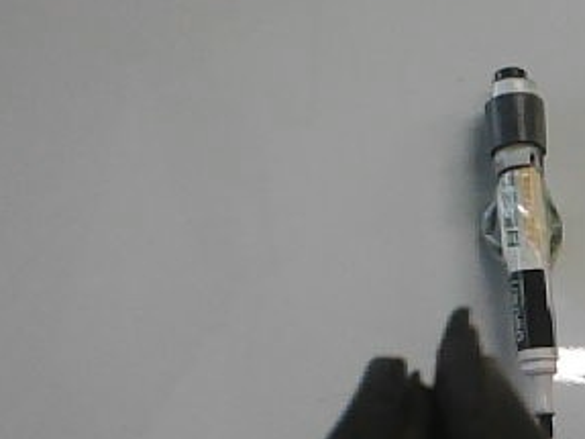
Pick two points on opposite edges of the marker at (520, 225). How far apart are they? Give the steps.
Physical size ≈ 11.4 cm
Endpoints: (520, 68), (520, 372)
Size in pixels = 372 - 68 = 304 px
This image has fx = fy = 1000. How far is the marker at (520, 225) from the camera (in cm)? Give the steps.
Distance = focal length × physical size / size in pixels = 1000 × 11.4 / 304 = 37.5 cm
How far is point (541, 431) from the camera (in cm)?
10.4
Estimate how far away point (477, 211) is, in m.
0.39
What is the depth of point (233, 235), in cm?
38.8
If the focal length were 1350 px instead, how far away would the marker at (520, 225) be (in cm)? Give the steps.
Distance = focal length × physical size / size in pixels = 1350 × 11.4 / 304 = 50.6 cm
